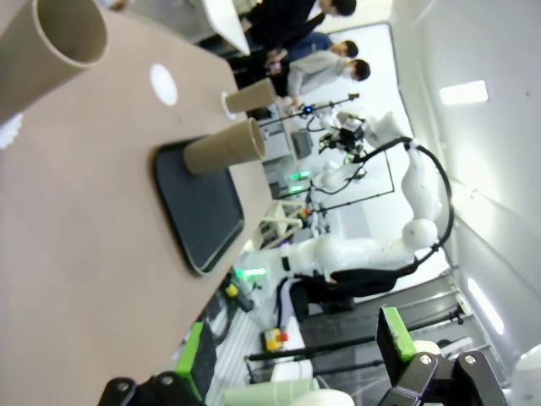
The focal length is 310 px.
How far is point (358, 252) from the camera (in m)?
1.019
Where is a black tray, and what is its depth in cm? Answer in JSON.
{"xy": [201, 205], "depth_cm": 65.3}
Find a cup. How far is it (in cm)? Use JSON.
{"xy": [239, 144], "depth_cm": 57.3}
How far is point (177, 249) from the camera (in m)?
0.524
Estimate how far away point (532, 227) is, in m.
2.006
